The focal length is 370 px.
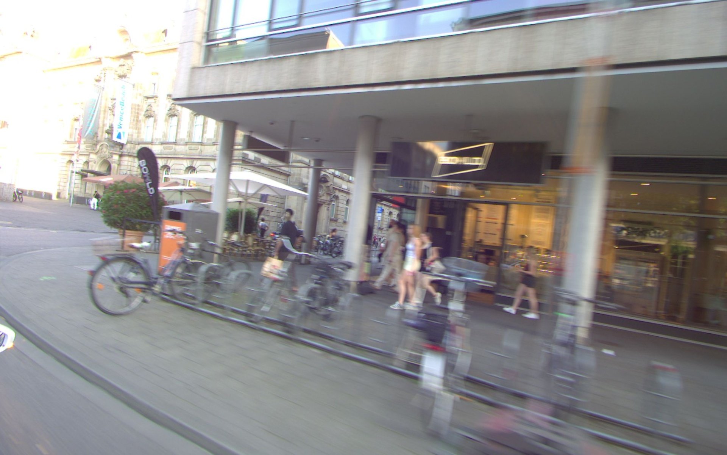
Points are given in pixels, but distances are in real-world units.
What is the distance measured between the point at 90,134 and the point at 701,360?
171ft

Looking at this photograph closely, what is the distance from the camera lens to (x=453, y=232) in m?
10.4

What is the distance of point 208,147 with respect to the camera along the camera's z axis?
114 ft

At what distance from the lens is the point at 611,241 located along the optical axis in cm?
1233

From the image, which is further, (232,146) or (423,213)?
(423,213)

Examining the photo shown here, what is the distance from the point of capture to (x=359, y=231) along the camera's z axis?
8102 millimetres

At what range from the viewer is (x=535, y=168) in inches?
256

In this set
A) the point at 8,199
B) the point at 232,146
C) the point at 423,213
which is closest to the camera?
the point at 232,146

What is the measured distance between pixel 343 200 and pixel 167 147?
1982cm

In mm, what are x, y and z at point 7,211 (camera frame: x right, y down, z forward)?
(-20480, -1464, 21386)

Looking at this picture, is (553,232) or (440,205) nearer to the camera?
(553,232)

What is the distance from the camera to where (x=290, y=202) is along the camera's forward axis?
37.9 metres

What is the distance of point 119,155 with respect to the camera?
3943 centimetres

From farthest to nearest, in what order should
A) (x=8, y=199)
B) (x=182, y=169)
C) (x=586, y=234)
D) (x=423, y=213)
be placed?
(x=182, y=169)
(x=8, y=199)
(x=423, y=213)
(x=586, y=234)

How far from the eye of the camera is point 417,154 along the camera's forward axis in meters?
7.49

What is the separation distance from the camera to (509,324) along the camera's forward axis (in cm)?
724

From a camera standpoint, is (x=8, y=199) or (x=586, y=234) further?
(x=8, y=199)

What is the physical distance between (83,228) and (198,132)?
1971 cm

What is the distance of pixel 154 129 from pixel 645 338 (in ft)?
142

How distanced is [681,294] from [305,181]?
3222cm

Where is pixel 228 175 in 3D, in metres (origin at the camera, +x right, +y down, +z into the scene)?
(-3.72, -1.62, 10.19)

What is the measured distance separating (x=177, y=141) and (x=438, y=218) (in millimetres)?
31280

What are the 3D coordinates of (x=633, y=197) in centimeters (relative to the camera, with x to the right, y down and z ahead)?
(808, -117, 1124)
